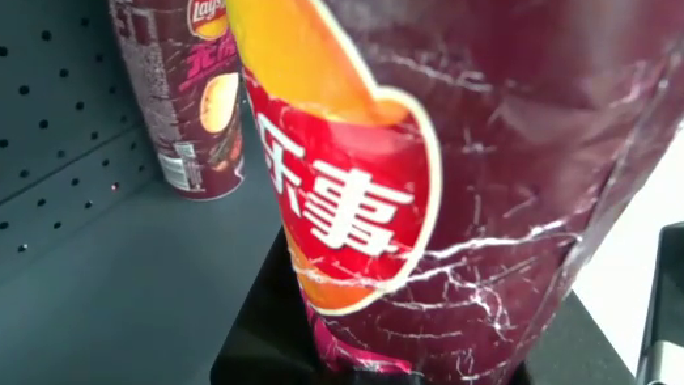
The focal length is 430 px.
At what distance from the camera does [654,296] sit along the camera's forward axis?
18.90 inches

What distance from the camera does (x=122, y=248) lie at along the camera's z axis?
0.317 metres

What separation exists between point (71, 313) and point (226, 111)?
6.64 inches

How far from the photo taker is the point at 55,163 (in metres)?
0.286

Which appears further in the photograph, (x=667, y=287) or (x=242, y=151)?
(x=667, y=287)

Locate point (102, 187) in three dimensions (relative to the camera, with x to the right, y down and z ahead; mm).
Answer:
(-178, -3, 325)

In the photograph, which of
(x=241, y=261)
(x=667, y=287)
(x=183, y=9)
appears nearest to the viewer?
(x=183, y=9)

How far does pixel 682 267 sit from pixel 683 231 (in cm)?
7.0

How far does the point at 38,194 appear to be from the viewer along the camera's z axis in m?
0.283

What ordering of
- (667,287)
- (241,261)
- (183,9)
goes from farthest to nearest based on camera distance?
(667,287)
(241,261)
(183,9)

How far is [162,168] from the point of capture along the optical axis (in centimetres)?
34.9

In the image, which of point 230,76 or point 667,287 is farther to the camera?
point 667,287

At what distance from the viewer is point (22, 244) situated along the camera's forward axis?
0.286 m

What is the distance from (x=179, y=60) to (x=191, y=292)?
0.155 meters

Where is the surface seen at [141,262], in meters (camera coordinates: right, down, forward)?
(-0.143, 0.050, 0.311)

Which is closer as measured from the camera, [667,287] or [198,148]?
[198,148]

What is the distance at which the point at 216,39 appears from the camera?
280 mm

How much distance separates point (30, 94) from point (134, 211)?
0.113 m

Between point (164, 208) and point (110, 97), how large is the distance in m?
0.093

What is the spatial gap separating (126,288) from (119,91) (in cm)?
13.8

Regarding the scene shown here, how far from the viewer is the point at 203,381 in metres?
0.260

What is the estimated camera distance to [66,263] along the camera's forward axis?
300mm

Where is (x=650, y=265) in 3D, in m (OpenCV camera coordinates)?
(0.389, 0.092, 0.518)
